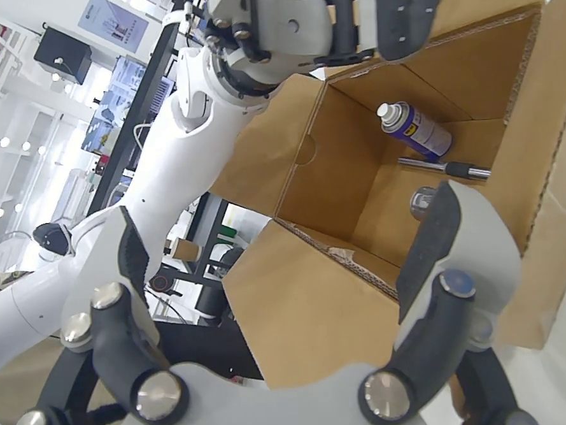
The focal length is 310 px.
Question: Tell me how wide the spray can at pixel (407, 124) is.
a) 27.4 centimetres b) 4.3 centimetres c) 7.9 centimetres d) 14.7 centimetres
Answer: b)

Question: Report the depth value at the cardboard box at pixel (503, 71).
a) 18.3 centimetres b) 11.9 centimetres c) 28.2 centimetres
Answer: c)

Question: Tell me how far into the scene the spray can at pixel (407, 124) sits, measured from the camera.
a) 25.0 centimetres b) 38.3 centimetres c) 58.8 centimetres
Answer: b)

